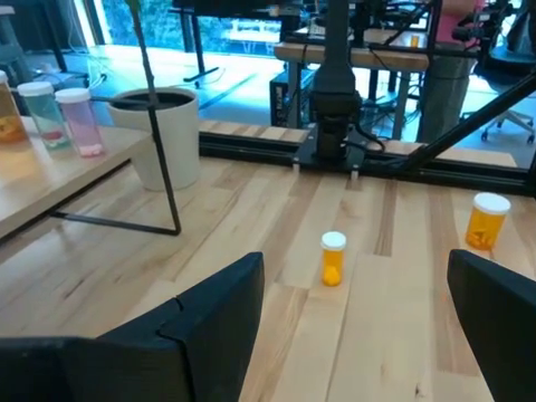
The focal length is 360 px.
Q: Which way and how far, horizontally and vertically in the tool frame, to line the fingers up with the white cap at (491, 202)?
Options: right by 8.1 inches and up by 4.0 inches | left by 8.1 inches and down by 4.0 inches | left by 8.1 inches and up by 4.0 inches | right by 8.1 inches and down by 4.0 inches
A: right by 8.1 inches and down by 4.0 inches
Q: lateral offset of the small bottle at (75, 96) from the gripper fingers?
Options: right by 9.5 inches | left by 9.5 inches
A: left by 9.5 inches
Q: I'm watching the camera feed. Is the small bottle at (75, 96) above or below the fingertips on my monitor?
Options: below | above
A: above
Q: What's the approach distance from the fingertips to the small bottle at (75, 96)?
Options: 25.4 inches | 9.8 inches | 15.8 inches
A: 9.8 inches
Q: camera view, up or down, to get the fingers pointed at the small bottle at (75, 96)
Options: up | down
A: up
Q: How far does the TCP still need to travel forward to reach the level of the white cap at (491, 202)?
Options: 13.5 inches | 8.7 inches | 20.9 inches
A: 13.5 inches
